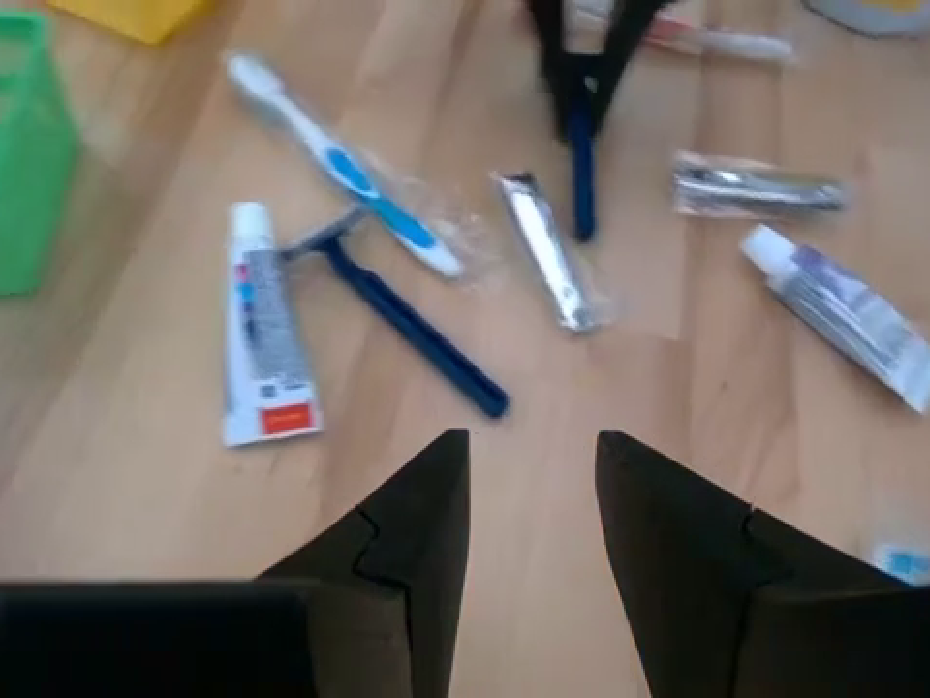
Up or down, in the image from the gripper's camera, to point the fingers at the toothbrush @ <252, 76>? up
Advance the TCP 10 centimetres along its approach direction: would it remain short of the toothbrush @ <252, 76>? Answer yes or no. Yes
Exercise: find the lateral displacement from the fingertips to the toothbrush @ <252, 76>. Report lengths in cm. Count right as positive. -12.1
side-to-side offset of the white toothpaste tube @ <826, 293> from fingertips
Report lengths in cm. Use signs: + is right. 13.8
What's the remaining forward stroke to the white toothpaste tube @ <826, 293>? Report lengths in cm. 16.6
